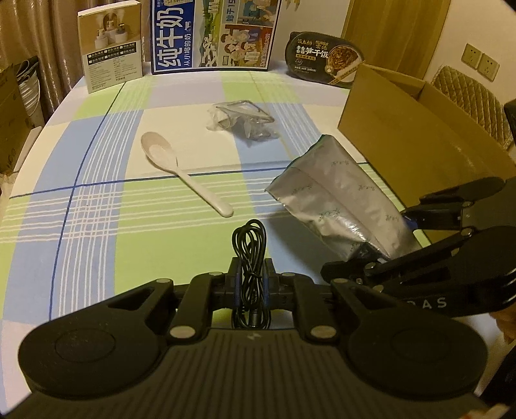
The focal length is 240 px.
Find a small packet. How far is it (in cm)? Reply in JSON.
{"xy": [241, 115], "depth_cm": 29.9}
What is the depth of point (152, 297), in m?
0.076
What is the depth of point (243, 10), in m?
0.389
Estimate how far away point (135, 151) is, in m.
0.289
